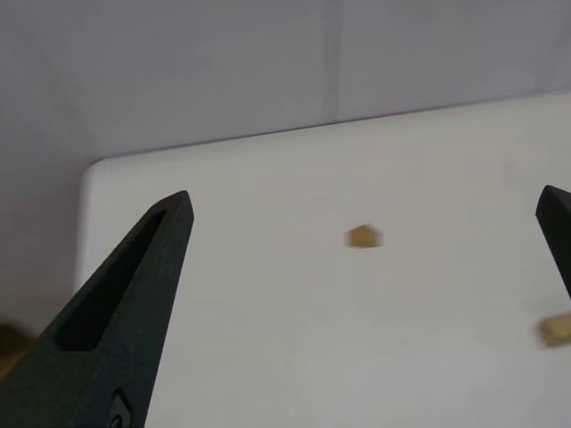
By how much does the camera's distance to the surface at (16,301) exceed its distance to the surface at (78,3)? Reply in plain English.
The surface at (16,301) sits deeper in the scene than the surface at (78,3), by 63.4 cm.
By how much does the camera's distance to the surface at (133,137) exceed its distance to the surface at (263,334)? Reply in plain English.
The surface at (133,137) sits deeper in the scene than the surface at (263,334), by 14.3 cm.
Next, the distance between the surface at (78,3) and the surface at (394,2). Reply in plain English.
The Euclidean distance from the surface at (78,3) to the surface at (394,2) measures 39.2 cm.
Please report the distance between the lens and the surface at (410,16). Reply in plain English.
The surface at (410,16) has a depth from the camera of 64.3 cm.
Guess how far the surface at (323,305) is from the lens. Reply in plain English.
The distance between the camera and the surface at (323,305) comes out to 63.3 cm.
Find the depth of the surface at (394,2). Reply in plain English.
The distance between the lens and the surface at (394,2) is 61.9 cm.
